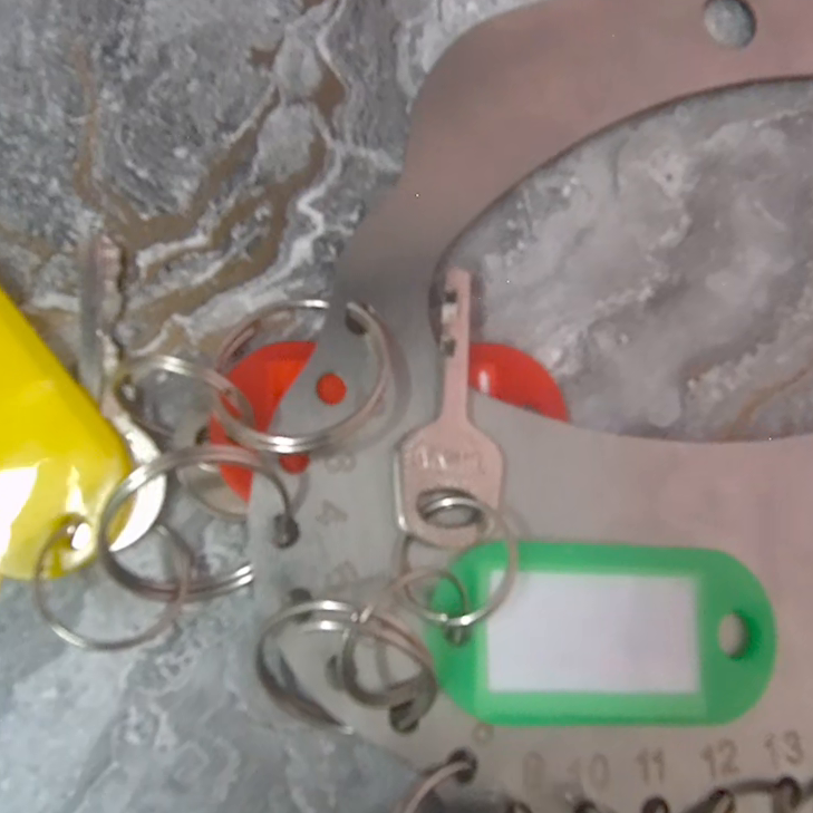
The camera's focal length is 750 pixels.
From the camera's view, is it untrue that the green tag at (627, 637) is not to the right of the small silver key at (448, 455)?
yes
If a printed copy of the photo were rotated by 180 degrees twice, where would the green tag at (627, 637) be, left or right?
right
